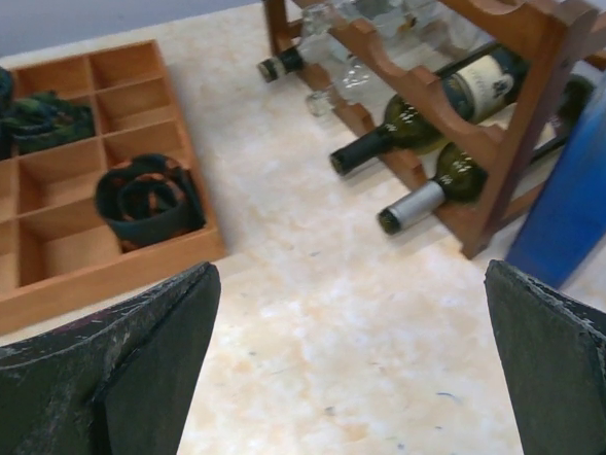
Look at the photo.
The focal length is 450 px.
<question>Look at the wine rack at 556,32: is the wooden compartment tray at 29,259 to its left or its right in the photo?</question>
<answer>left</answer>
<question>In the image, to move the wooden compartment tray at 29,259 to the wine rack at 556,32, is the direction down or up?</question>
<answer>up</answer>
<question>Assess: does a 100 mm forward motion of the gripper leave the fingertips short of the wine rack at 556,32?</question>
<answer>Yes</answer>
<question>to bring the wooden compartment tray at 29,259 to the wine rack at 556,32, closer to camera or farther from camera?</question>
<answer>closer</answer>
